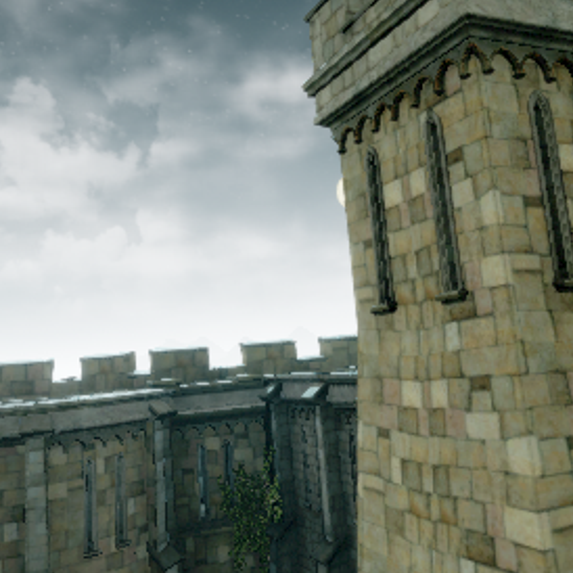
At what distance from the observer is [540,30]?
8.62 m

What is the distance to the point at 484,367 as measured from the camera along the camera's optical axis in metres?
8.40

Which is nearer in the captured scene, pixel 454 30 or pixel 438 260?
pixel 454 30

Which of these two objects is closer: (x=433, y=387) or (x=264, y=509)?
(x=433, y=387)

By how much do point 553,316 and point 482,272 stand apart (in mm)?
985

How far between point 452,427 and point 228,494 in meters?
15.8

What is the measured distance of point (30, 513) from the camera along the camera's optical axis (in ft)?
59.9

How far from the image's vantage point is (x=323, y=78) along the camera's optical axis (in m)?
11.2

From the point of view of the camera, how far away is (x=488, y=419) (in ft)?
27.3

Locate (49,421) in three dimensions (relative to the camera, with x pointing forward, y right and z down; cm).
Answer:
(1856, -647, 359)

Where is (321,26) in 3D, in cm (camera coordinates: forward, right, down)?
(1137, 61, -460)

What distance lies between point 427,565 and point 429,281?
149 inches

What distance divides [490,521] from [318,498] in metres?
14.3

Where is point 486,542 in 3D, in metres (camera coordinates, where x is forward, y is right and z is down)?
(8.32, 2.38, 3.01)

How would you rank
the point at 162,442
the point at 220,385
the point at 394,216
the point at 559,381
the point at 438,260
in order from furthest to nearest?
the point at 220,385 > the point at 162,442 > the point at 394,216 > the point at 438,260 > the point at 559,381

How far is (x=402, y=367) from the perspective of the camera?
9.98 metres

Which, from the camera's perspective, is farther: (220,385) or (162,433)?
(220,385)

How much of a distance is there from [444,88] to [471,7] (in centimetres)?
115

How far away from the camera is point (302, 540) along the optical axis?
23018 mm

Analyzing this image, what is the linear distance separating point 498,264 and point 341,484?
13844 mm

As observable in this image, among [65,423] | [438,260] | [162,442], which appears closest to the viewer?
[438,260]

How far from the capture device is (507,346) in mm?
8054

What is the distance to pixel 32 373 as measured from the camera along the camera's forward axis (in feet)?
90.1
